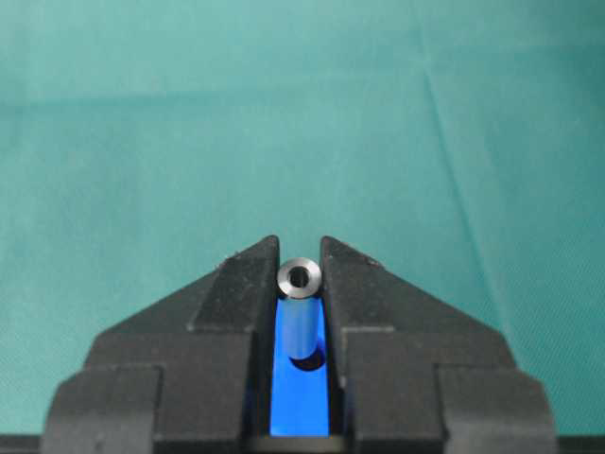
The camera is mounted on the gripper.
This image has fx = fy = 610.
Depth ordering question: the pin in front of the spot at 292,63 relative to the camera? Answer yes or no.
Answer: Yes.
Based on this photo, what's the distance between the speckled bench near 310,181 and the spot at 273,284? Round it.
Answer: Speckled bench not found.
